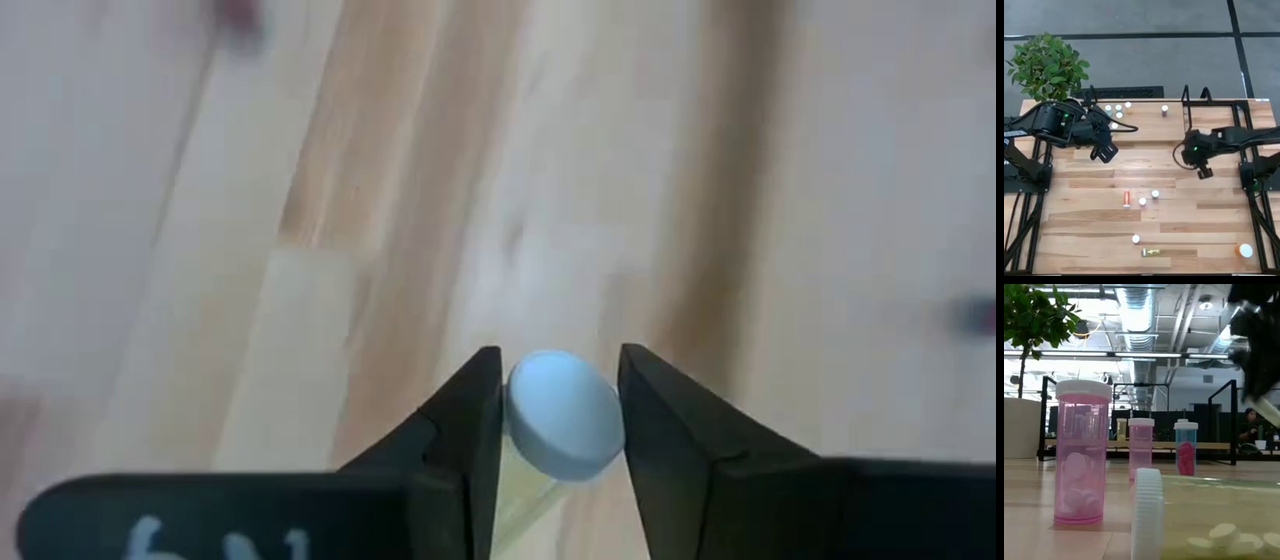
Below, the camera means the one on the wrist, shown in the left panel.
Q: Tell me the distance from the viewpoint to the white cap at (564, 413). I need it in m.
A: I'd say 0.098 metres.
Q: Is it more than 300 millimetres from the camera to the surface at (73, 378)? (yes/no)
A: No
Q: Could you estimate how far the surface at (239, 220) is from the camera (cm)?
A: It's about 20.9 centimetres away.
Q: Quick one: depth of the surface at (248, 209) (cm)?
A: That's 21.0 centimetres.
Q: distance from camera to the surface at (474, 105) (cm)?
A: The depth is 23.5 centimetres.
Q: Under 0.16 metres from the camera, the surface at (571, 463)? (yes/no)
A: Yes
